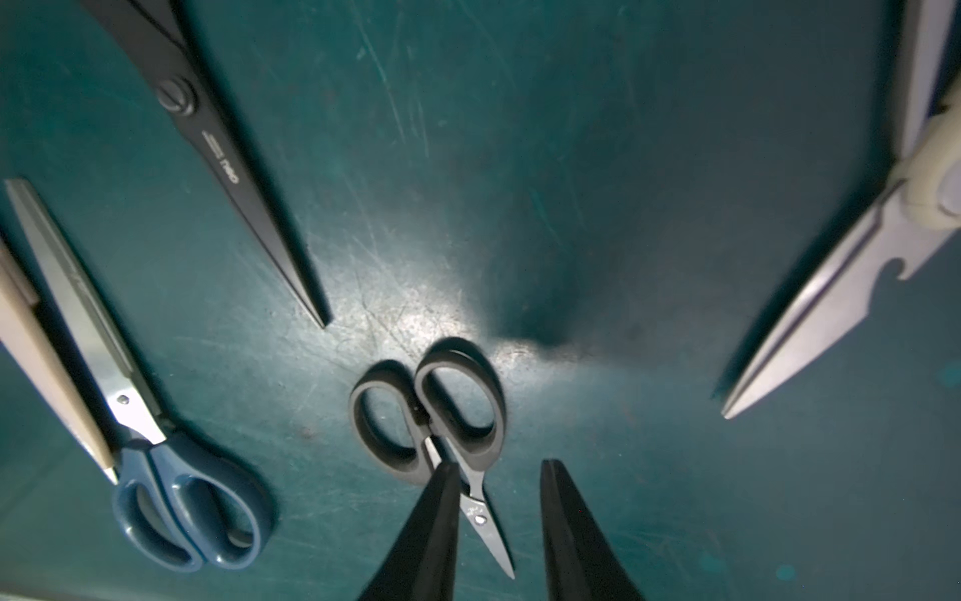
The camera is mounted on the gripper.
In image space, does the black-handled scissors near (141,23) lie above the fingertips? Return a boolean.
true
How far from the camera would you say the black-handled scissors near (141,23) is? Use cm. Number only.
9.4
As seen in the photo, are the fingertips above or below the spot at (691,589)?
above
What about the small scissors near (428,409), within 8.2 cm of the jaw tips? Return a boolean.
true
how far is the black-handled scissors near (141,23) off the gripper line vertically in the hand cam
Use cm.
11.0 up
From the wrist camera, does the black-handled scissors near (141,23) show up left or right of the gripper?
left
